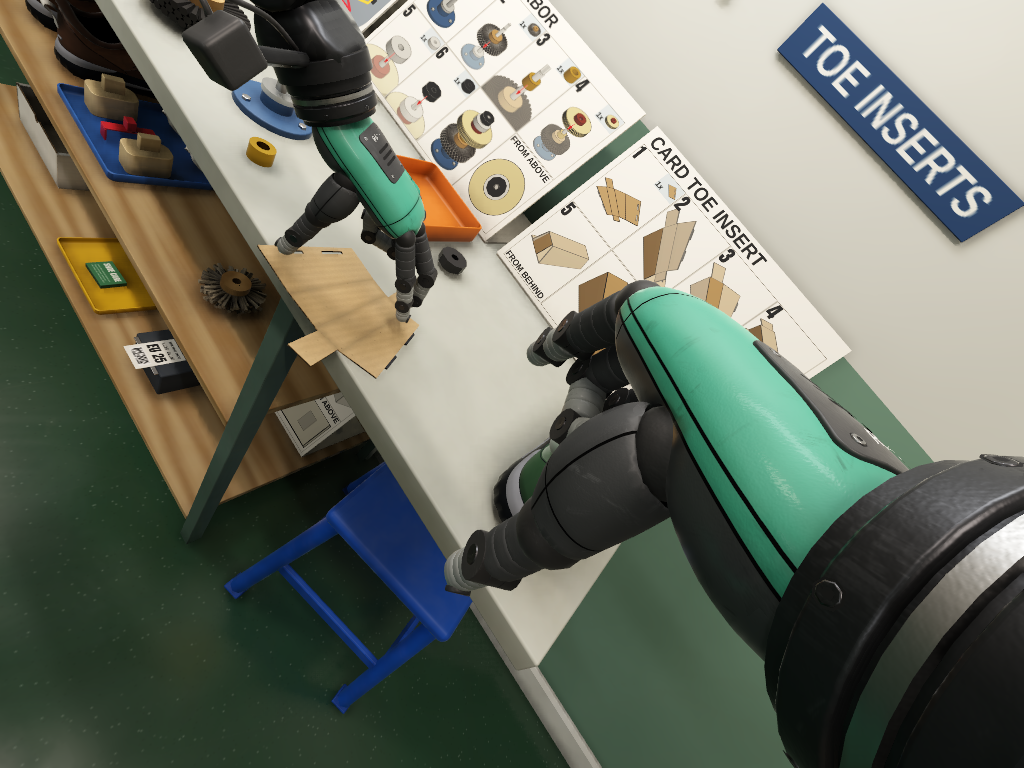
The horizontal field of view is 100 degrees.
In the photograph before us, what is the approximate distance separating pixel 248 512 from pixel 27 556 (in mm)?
354

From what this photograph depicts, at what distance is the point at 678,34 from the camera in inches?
25.13

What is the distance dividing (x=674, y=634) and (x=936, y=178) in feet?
2.873

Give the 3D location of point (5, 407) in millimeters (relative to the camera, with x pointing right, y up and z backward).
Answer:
(-1028, -48, -878)

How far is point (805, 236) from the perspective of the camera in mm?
614

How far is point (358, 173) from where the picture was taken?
0.326 m

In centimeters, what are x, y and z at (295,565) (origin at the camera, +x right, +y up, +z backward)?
(-52.0, -43.6, -104.0)

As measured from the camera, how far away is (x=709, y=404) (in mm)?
87

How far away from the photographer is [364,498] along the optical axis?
0.744 m

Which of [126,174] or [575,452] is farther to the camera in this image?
[126,174]

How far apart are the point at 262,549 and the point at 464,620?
0.569 metres

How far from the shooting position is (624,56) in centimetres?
68.6

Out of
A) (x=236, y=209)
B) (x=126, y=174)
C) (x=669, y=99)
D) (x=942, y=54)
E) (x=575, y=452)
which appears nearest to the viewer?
(x=575, y=452)

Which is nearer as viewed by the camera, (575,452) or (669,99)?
(575,452)

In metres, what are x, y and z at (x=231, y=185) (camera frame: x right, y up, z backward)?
(-0.277, 0.196, -0.427)

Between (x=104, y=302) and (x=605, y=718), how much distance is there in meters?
1.557

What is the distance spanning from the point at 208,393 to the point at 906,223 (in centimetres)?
99.2

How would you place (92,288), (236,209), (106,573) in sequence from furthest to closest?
(92,288) → (106,573) → (236,209)

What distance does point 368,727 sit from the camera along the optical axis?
0.956 m

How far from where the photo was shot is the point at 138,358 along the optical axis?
91.4cm

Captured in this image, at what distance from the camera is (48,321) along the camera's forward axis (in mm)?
1003

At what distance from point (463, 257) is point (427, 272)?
0.191 metres

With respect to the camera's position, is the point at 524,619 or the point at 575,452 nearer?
the point at 575,452
